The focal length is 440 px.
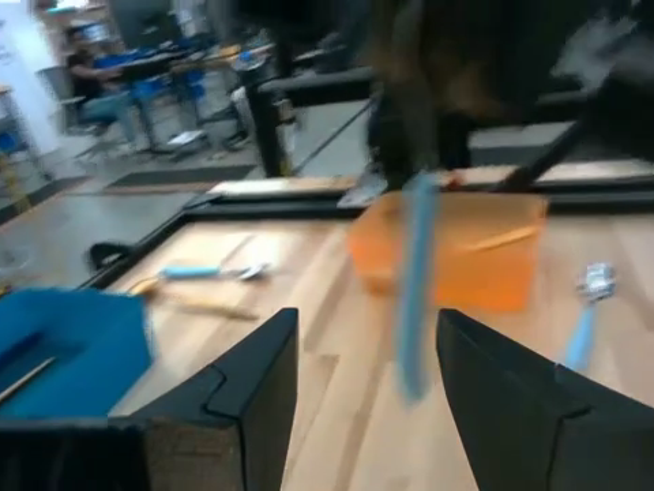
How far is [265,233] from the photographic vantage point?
65.9cm

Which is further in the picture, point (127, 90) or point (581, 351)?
point (127, 90)

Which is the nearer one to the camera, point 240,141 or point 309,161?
point 309,161

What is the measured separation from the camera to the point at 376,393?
35.8cm

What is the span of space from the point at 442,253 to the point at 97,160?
5.28 meters

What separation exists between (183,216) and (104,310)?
312mm

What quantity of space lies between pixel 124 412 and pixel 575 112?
0.85 meters

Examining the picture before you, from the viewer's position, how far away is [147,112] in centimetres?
453.6

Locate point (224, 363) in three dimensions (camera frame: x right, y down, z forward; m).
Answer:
(-0.017, 0.020, 0.074)

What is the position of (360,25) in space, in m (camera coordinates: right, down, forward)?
(0.012, -0.078, 0.156)

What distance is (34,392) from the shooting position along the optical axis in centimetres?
43.2

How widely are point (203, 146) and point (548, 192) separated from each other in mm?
4400

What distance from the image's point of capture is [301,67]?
104.5 centimetres

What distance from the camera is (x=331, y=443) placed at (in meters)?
0.32

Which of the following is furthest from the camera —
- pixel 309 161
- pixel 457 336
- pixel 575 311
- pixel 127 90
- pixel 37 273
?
pixel 127 90

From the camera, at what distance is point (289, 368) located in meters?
0.09

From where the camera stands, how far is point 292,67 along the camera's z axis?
1.04 meters
